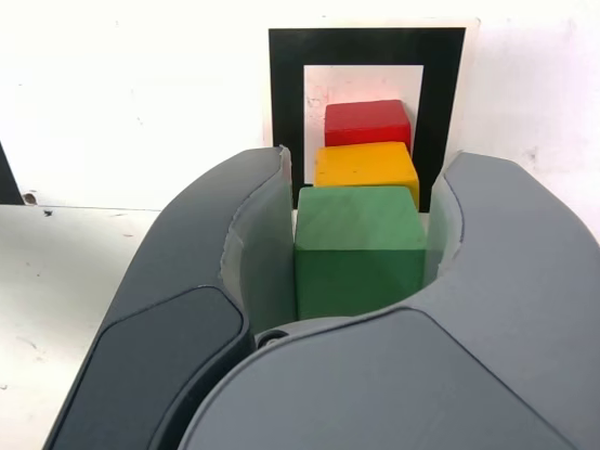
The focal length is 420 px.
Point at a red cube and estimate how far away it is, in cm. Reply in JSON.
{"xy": [368, 121], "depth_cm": 20.1}
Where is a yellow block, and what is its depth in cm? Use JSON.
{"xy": [373, 163], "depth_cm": 17.9}
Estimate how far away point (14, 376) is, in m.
0.371
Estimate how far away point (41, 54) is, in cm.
23.0
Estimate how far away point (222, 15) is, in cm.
21.2
